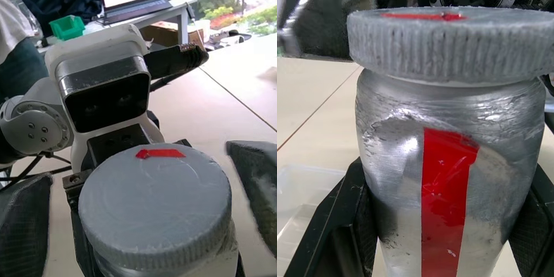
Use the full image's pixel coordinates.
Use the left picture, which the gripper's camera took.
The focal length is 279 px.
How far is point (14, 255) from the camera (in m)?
0.069
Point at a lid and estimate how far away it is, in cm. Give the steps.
Location: (154, 204)
Opposite edges: (79, 211), (230, 202)
Span in the image = √((230 - 79)² + (211 - 202)²) = 151 px
Real span ≈ 4.5 cm
Depth = focal length · real span / span in the image = 279 · 4.5 / 151 = 8.3 cm
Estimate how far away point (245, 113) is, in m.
0.427
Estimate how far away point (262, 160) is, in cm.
7.9
